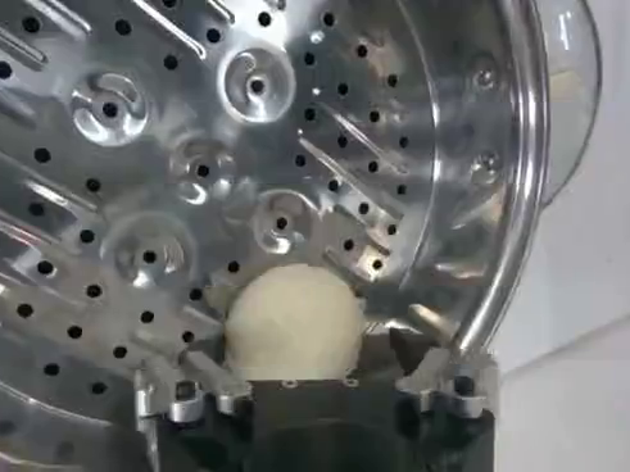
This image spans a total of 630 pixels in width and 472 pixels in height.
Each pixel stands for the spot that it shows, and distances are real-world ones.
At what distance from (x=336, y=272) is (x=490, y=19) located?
145 mm

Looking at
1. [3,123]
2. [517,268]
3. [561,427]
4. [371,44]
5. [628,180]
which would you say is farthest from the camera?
[628,180]

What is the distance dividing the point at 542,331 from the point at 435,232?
0.38 m

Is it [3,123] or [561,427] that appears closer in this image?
[3,123]

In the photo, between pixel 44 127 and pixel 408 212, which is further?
pixel 408 212

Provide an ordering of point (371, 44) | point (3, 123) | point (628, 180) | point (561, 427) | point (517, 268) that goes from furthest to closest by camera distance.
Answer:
point (628, 180)
point (561, 427)
point (371, 44)
point (517, 268)
point (3, 123)

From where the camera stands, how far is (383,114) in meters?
0.24

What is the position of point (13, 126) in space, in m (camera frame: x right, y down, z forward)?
(-0.132, -0.048, 0.174)

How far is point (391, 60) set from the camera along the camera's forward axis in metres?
0.24

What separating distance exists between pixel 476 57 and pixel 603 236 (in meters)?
0.46

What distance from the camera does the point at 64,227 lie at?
0.620 ft

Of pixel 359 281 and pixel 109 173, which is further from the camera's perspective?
pixel 359 281

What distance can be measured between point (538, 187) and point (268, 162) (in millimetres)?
130

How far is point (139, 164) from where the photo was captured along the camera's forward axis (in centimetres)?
19.6

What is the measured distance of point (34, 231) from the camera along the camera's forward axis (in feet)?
0.60

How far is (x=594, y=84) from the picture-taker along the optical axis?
1.640ft

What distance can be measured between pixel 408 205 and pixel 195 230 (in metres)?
0.13

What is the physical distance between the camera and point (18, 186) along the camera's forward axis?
17.9 centimetres

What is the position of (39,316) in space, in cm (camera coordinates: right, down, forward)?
(-13.2, 3.8, 19.1)

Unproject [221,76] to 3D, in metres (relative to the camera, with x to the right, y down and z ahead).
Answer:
(-0.046, -0.078, 0.203)

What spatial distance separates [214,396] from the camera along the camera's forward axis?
125 millimetres

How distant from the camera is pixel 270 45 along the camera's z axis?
210mm

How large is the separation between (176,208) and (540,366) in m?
0.51
